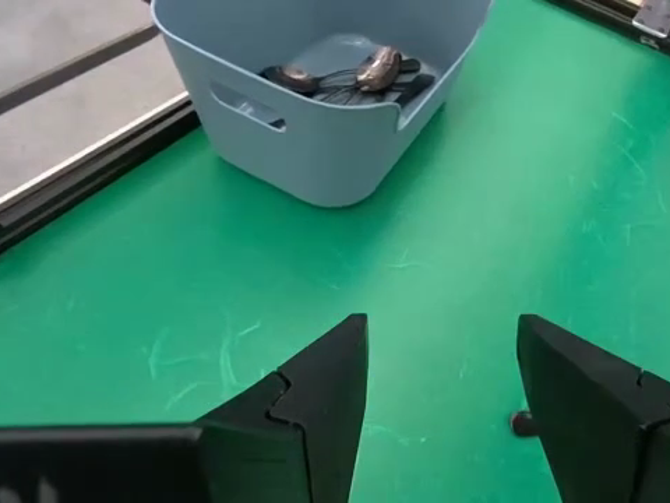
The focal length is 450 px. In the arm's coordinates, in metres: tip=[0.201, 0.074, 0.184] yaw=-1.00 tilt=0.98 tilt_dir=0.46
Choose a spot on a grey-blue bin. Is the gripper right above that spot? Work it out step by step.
Grey-blue bin: pixel (324, 158)
Where the gripper would land: (366, 477)
Offset right in the image ≈ -0.045 m
Offset up in the image ≈ 0.186 m
Image right, in the arm's axes = (cos(yaw), sin(yaw)) = (cos(-1.00), sin(-1.00)) = (0.540, -0.841)
Image up, in the arm's axes = (-sin(yaw), cos(yaw)) = (0.841, 0.540)
Move = offset right * image right + offset up * image up = -0.045 * (0.540, -0.841) + 0.186 * (0.841, 0.540) = (0.132, 0.138) m
New position = tip + move = (0.201, 0.074) + (0.132, 0.138) = (0.333, 0.212) m
Distance to move = sqrt(0.132^2 + 0.138^2) = 0.191 m
Lined up (within 0.02 m)? 0.191 >= 0.02, so no
